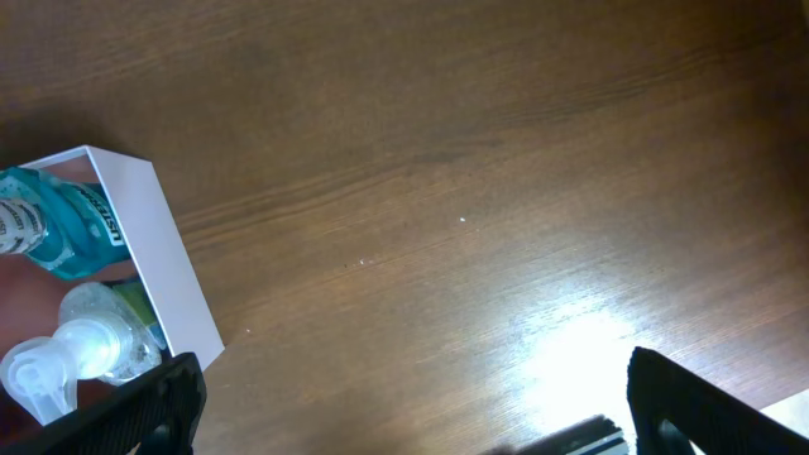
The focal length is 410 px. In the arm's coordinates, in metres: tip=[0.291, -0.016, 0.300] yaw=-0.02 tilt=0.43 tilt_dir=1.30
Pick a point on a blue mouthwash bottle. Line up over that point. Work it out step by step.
Blue mouthwash bottle: at (60, 229)
Spot straight below the gripper: (366, 257)
Error right in the image ~ -0.190 m
Error up in the image ~ 0.030 m
Image right, in the arm's axes = (cos(yaw), sin(yaw)) = (cos(-0.02), sin(-0.02)) = (1.000, -0.020)
Image up, in the arm's axes = (-sin(yaw), cos(yaw)) = (0.020, 1.000)
Move = error right * image right + error up * image up = -0.190 * (1.000, -0.020) + 0.030 * (0.020, 1.000) = (-0.189, 0.034) m
Goal = tip + move = (0.291, -0.016) + (-0.189, 0.034) = (0.102, 0.018) m
Length of the move = sqrt((-0.189)**2 + 0.034**2) = 0.192 m
Lined up to begin with (within 0.02 m)? 0.192 >= 0.02, so no
